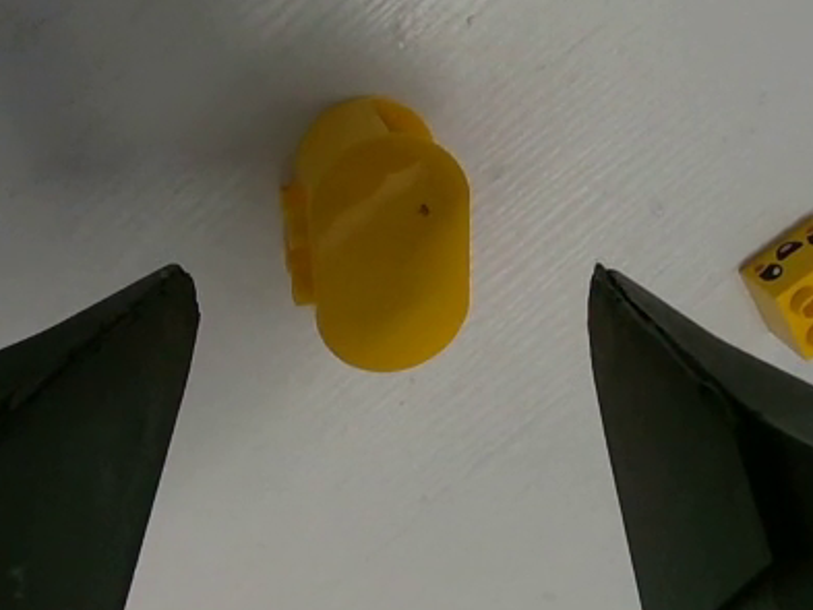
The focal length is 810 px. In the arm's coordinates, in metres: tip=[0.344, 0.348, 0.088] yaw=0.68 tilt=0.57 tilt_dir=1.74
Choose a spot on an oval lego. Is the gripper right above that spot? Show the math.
Oval lego: pixel (377, 228)
Spot straight below the gripper: (346, 198)
Offset right in the image ~ 0.007 m
Offset up in the image ~ -0.008 m
Image right, in the arm's axes = (cos(yaw), sin(yaw)) = (cos(0.68), sin(0.68)) = (0.778, 0.629)
Image up, in the arm's axes = (-sin(yaw), cos(yaw)) = (-0.629, 0.778)
Move = offset right * image right + offset up * image up = 0.007 * (0.778, 0.629) + (-0.008) * (-0.629, 0.778) = (0.010, -0.002) m
Goal = tip + move = (0.344, 0.348) + (0.010, -0.002) = (0.354, 0.346) m
Length of the move = sqrt(0.010**2 + (-0.002)**2) = 0.010 m
Lined up (within 0.02 m)? 0.010 < 0.02, so yes
